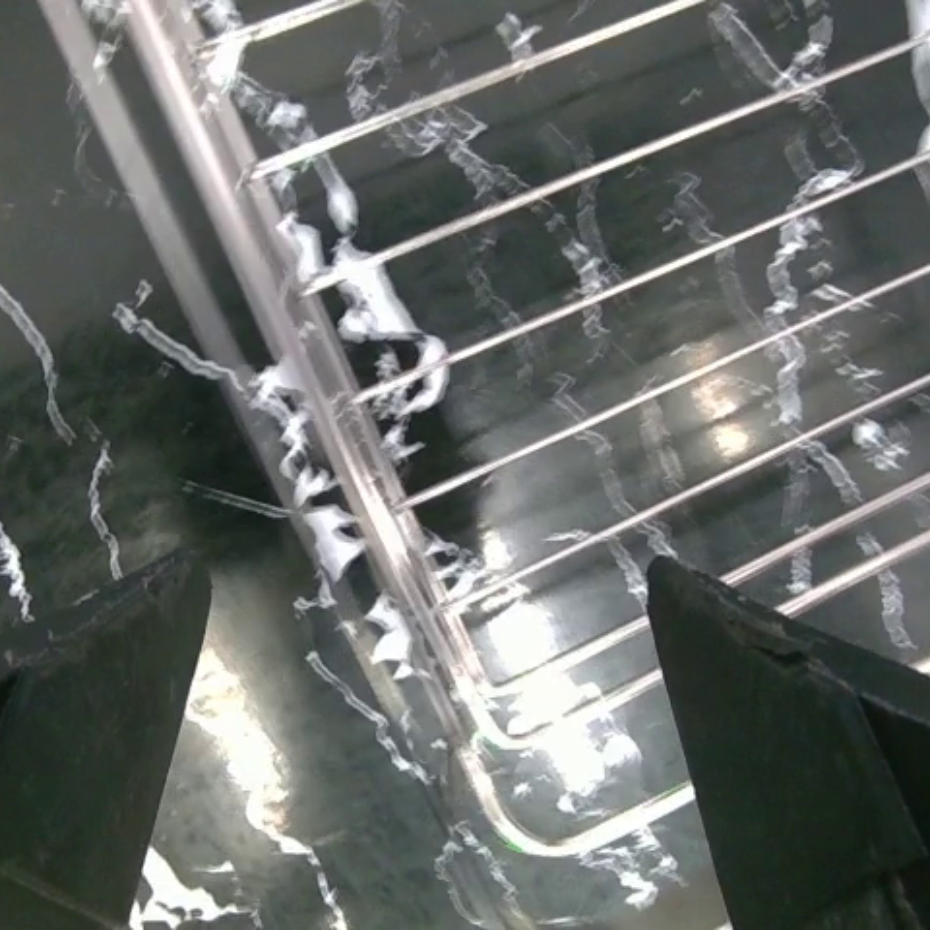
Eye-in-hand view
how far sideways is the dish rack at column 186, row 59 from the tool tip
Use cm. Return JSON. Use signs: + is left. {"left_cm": 7}
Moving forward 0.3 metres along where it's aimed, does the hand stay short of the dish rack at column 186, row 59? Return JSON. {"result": false}
